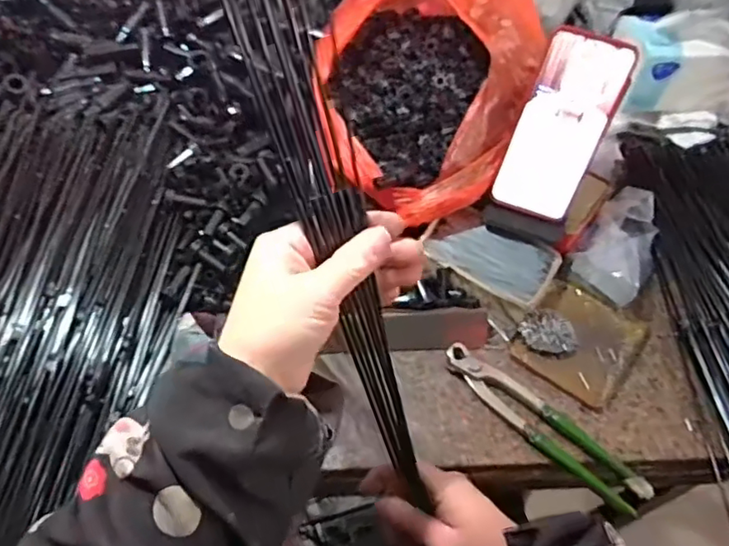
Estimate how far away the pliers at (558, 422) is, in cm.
52.3
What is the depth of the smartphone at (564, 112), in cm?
55.7
